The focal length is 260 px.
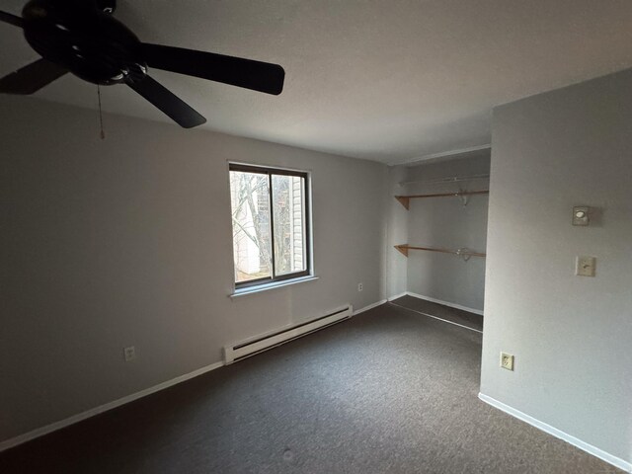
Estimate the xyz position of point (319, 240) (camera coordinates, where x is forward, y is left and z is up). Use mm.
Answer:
(3203, -43, -43)

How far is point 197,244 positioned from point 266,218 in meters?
0.79

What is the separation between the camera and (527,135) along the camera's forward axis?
1.68 metres

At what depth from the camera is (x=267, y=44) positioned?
1.16 m

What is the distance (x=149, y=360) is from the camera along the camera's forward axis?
2.10m

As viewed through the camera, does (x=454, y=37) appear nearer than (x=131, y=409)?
Yes

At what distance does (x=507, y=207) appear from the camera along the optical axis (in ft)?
5.88

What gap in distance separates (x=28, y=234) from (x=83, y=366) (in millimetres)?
961

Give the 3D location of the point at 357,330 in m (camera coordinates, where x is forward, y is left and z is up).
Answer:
(3.19, -0.51, -1.14)

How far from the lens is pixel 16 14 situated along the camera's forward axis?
39.1 inches

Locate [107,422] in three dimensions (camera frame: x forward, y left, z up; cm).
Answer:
(181, 146, -129)

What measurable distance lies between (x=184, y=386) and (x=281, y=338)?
0.99m

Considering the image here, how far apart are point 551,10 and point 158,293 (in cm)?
276

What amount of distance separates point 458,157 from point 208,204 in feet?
10.7

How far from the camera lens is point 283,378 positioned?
2264 mm

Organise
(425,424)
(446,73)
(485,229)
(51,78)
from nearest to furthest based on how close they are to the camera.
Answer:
1. (51,78)
2. (446,73)
3. (425,424)
4. (485,229)

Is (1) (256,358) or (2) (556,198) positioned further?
(1) (256,358)

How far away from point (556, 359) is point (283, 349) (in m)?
2.22

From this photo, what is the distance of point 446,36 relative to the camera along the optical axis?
109cm

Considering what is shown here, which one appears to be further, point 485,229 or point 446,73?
point 485,229

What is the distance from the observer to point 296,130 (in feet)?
7.70

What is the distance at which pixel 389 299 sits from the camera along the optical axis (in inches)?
165

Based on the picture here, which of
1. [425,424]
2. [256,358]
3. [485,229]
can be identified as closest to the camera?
[425,424]
